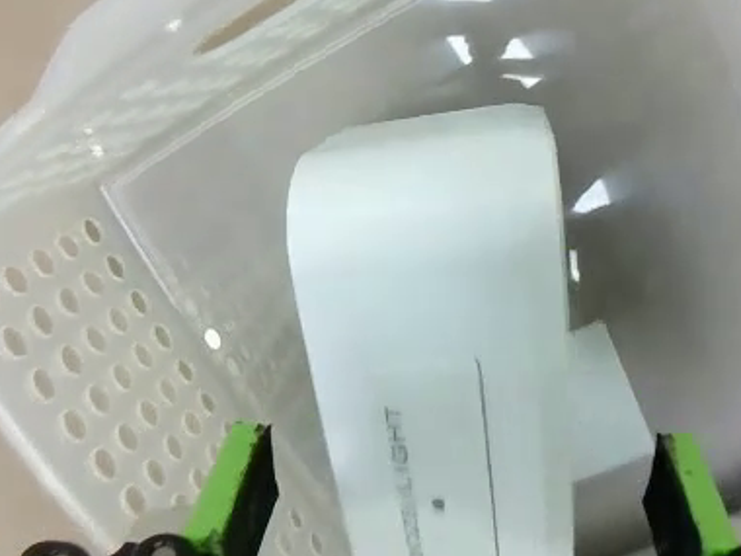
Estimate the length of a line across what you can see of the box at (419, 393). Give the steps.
True span ≈ 4.6 cm
Opposite edges: (316, 400), (565, 384)
Apparent span = √((565 − 316)² + (400 − 384)²) = 250 px
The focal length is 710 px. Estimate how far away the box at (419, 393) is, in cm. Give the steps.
Distance from the camera = focal length × true span ÷ apparent span = 710 × 4.6 ÷ 250 = 13.1 cm
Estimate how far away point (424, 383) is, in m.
0.12
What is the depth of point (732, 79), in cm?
17.4
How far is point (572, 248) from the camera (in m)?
0.19
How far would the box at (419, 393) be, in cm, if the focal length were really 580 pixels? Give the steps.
Distance from the camera = focal length × true span ÷ apparent span = 580 × 4.6 ÷ 250 = 10.7 cm
